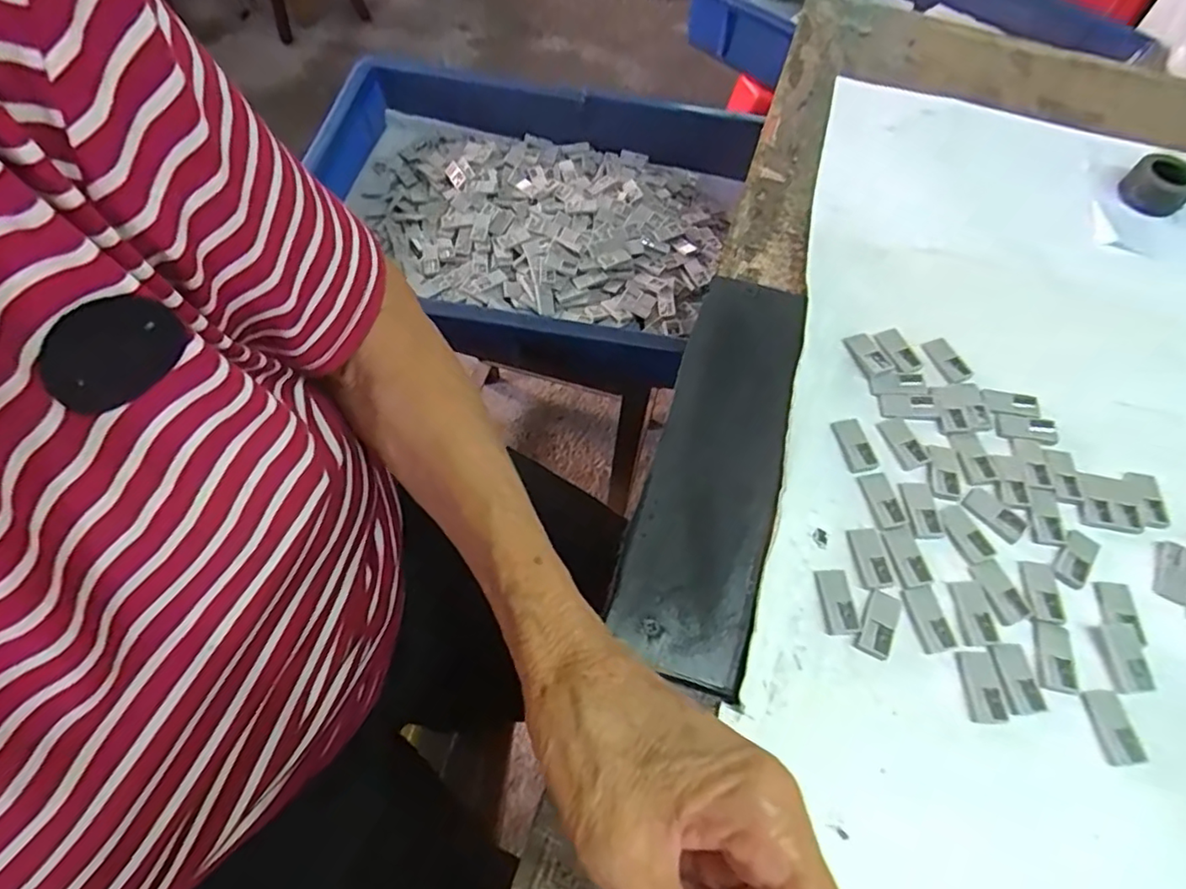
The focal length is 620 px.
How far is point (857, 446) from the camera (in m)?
0.306
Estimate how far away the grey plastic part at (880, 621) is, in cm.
26.7
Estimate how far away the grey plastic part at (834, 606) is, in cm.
27.1
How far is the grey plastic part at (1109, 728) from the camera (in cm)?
25.3
